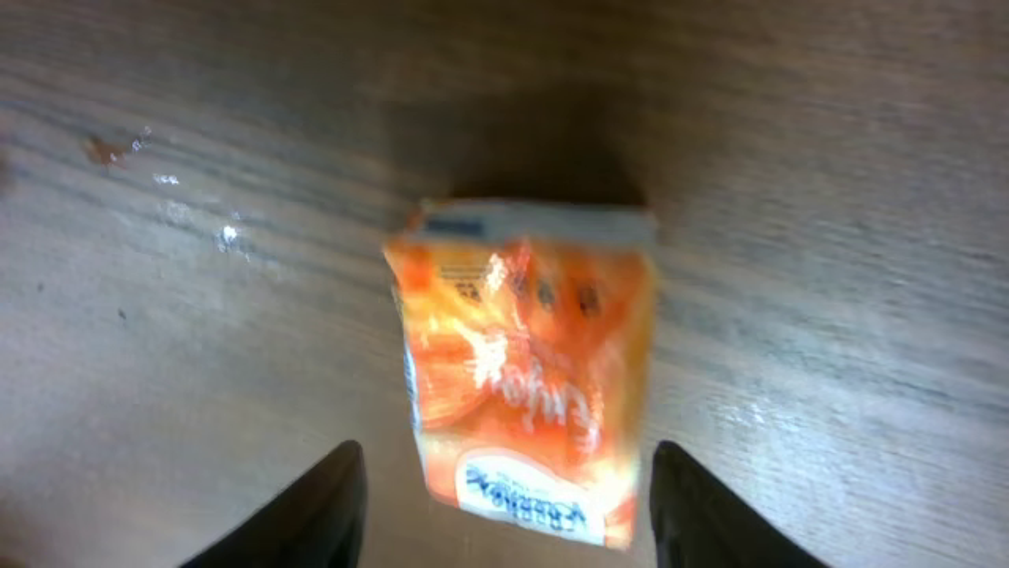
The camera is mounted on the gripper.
Teleop here, how wide is the orange tissue pack so I can set the jaws? Give it in centimeters. roughly 4.8 centimetres
What is the true length of the orange tissue pack, not its size in pixels? Give it in centimeters. roughly 6.8 centimetres
